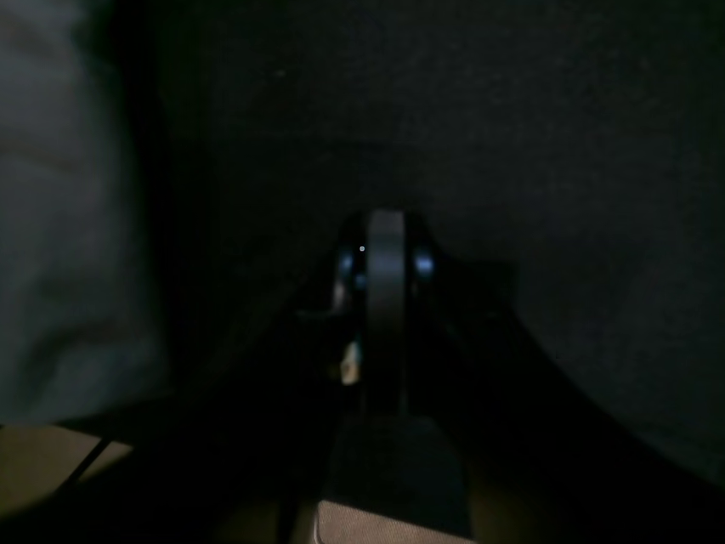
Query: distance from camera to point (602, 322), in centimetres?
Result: The depth is 12.7cm.
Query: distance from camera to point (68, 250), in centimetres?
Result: The depth is 15.3cm.
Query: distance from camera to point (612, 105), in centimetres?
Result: The depth is 11.5cm.
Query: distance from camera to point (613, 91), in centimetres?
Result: The depth is 11.4cm.
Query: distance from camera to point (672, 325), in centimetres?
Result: The depth is 12.3cm.
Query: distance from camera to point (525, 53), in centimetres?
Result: The depth is 11.7cm.
